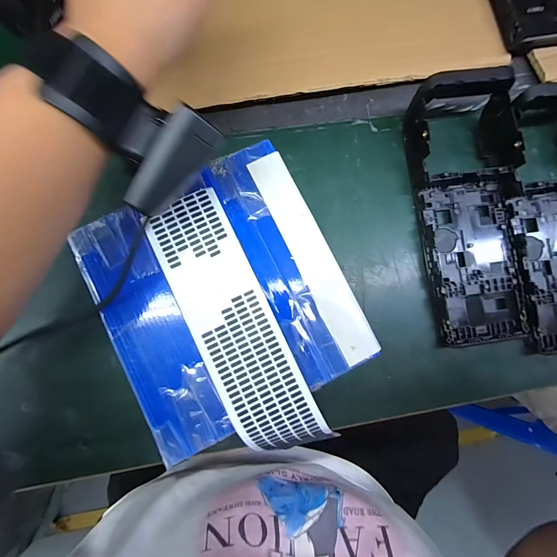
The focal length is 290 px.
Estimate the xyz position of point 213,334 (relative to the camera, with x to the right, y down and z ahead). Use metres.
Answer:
(-0.052, 0.044, 0.236)

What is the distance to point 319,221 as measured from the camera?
9.89 inches

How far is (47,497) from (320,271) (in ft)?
2.625

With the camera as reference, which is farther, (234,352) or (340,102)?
(340,102)

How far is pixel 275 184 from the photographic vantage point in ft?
0.821

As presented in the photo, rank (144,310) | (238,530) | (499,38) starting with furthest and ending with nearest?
(499,38)
(144,310)
(238,530)

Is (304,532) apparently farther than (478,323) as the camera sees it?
No

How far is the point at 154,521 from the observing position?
0.223 meters

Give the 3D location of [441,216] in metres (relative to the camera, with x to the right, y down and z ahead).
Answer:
(0.144, -0.055, 0.252)

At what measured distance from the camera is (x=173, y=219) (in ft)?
0.799

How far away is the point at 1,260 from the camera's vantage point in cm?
15.8

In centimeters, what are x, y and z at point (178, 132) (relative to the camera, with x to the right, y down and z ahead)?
(-5.8, -8.6, 17.0)

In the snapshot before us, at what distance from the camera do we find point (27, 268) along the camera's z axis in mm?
171

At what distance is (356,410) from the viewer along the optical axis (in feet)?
0.816

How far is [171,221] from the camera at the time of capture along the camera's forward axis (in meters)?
0.243

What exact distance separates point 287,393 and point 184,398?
82 mm

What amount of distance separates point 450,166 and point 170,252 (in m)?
0.263

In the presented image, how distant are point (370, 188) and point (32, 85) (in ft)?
0.763

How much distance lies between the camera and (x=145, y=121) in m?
0.165

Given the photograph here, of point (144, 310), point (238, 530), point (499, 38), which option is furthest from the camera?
point (499, 38)

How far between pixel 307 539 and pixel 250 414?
8.9cm

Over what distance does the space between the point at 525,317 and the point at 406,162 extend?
0.167m

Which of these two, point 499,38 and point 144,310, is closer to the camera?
point 144,310
